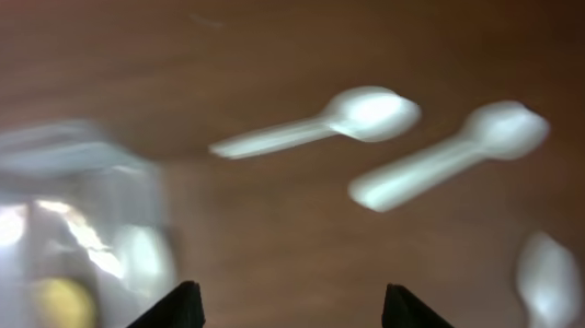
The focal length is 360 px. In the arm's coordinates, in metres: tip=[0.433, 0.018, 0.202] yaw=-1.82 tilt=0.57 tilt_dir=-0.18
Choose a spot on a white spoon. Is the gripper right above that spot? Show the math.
White spoon: pixel (505, 130)
Going straight down, the gripper lands at: (304, 243)
Offset right in the image ≈ 0.175 m
Offset up in the image ≈ 0.097 m
Image right, in the arm's axes = (cos(yaw), sin(yaw)) = (cos(-1.82), sin(-1.82)) = (-0.247, -0.969)
Image up, in the arm's axes = (-sin(yaw), cos(yaw)) = (0.969, -0.247)
Move = offset right * image right + offset up * image up = 0.175 * (-0.247, -0.969) + 0.097 * (0.969, -0.247) = (0.051, -0.194) m
New position = tip + move = (0.433, 0.018) + (0.051, -0.194) = (0.484, -0.176) m
Distance to move = sqrt(0.051^2 + (-0.194)^2) = 0.201 m
Lined up (within 0.02 m)? 0.201 >= 0.02, so no
